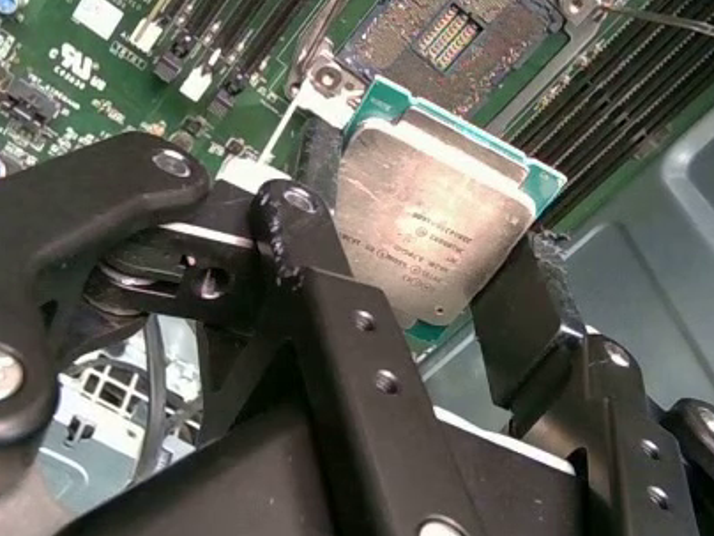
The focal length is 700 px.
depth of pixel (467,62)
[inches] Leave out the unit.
9.3
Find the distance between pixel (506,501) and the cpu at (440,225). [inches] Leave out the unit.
2.7
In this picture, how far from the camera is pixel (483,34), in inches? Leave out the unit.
9.1
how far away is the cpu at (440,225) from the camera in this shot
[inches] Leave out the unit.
5.6
